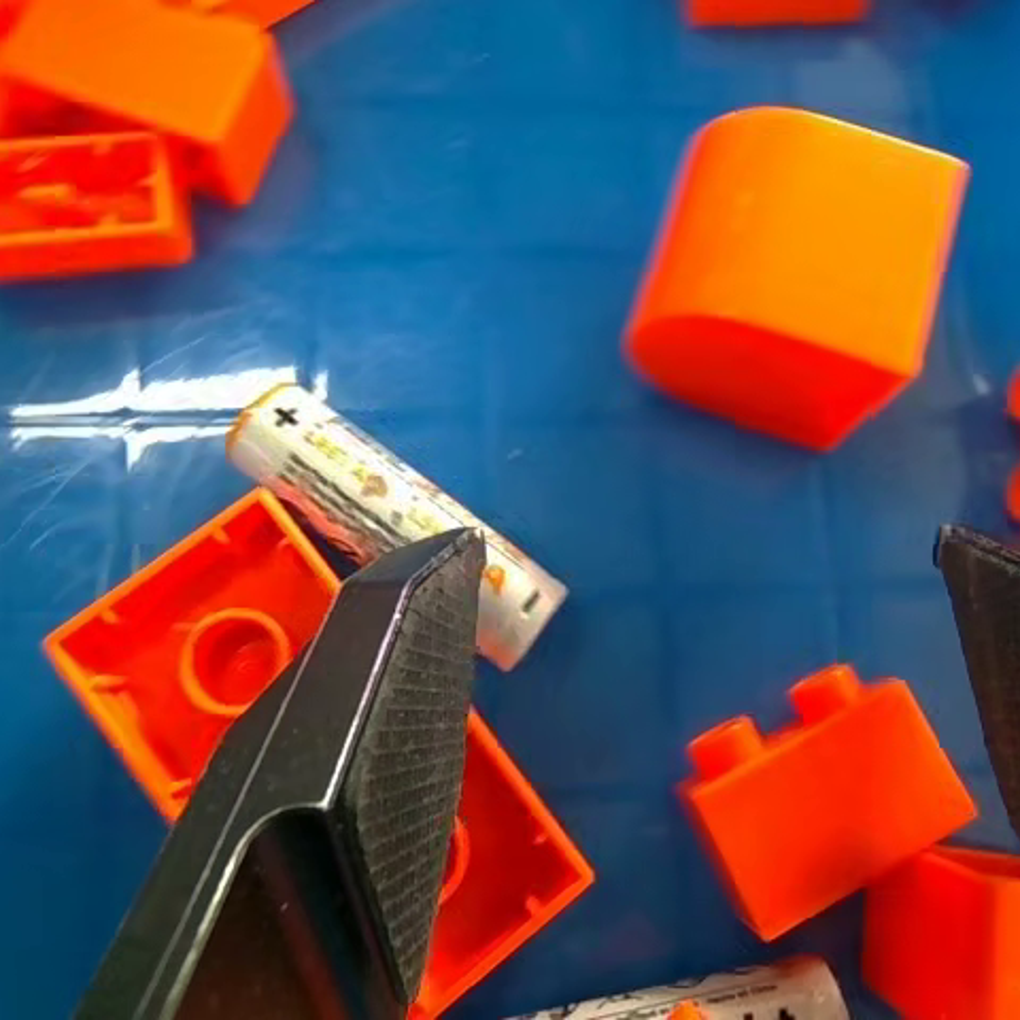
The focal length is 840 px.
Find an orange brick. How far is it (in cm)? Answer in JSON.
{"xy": [785, 302], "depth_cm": 10.1}
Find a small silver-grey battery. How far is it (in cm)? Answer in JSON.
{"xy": [355, 489], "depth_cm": 11.2}
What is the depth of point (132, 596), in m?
0.103
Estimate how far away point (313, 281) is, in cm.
13.1
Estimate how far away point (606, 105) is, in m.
0.143
